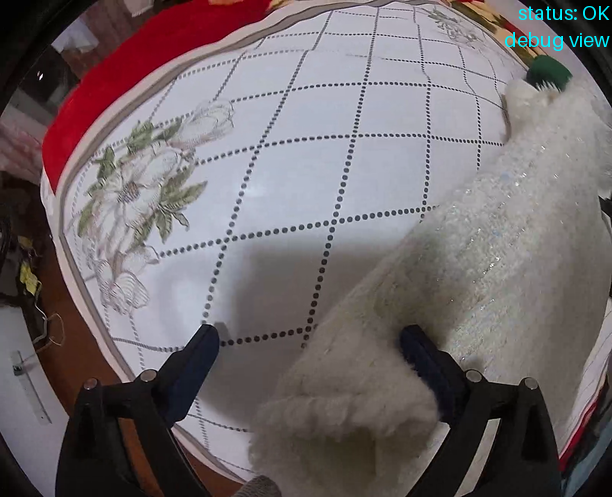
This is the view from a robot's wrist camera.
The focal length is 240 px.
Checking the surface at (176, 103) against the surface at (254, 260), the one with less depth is the surface at (254, 260).
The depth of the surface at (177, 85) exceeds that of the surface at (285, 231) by one inch.
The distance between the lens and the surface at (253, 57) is six inches.
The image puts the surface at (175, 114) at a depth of six inches.
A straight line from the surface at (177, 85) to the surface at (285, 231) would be eight inches long.
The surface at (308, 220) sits five inches from the camera.
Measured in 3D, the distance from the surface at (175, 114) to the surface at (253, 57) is four inches.
